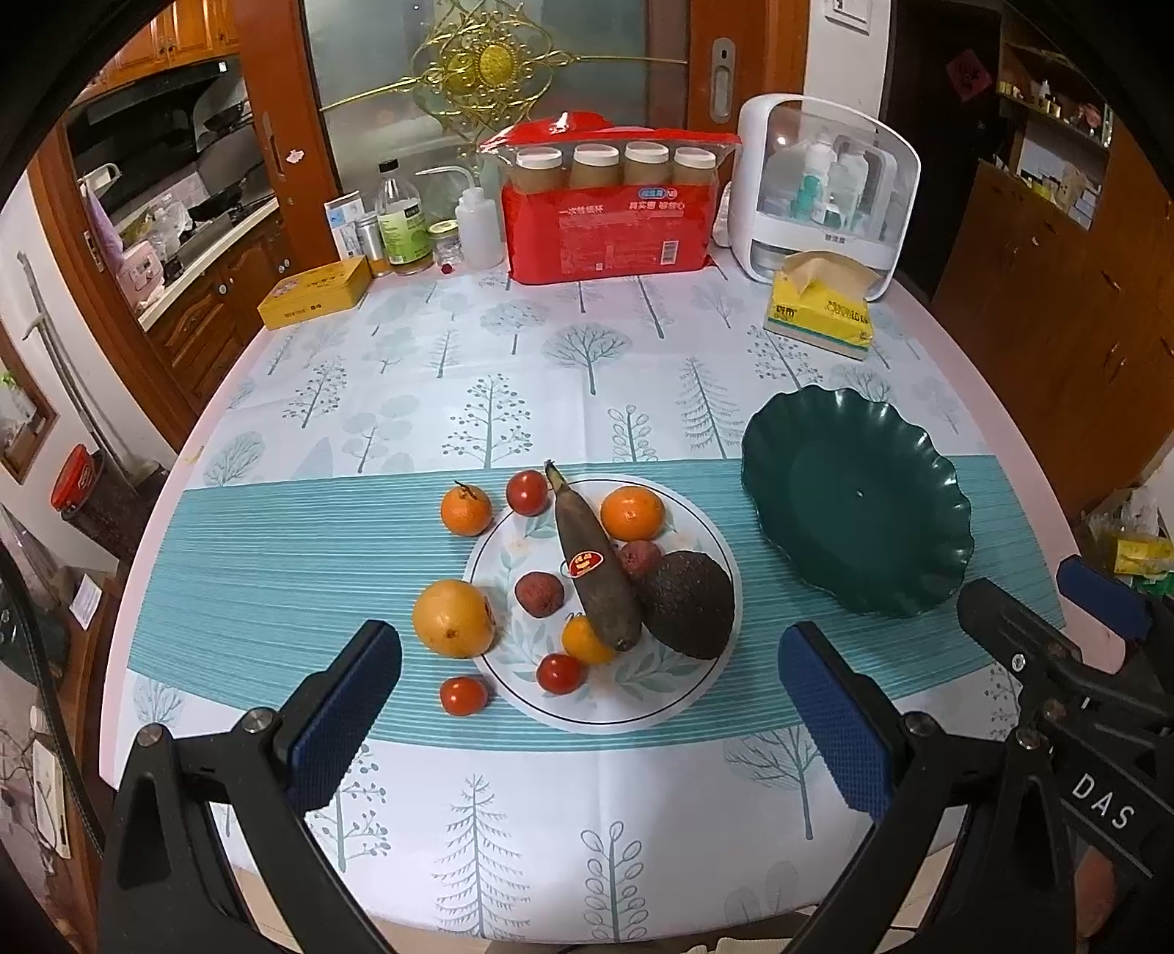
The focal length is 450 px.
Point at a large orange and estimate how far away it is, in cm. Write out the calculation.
Pixel: (633, 511)
Edge pixels: (600, 513), (664, 513)
Span in the image = 664 − 600 = 64 px
True span ≈ 4.5 cm
Distance from the camera = focal length × true span ÷ span in the image = 450 × 4.5 ÷ 64 = 31.6 cm
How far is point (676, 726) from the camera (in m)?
0.259
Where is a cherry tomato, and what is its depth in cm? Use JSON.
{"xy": [462, 693], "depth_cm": 25.4}
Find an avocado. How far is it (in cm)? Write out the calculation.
Pixel: (687, 597)
Edge pixels: (685, 550), (685, 654)
Span in the image = 654 − 550 = 104 px
True span ≈ 6.5 cm
Distance from the camera = focal length × true span ÷ span in the image = 450 × 6.5 ÷ 104 = 28.1 cm
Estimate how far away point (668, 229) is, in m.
0.515
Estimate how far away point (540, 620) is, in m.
0.306
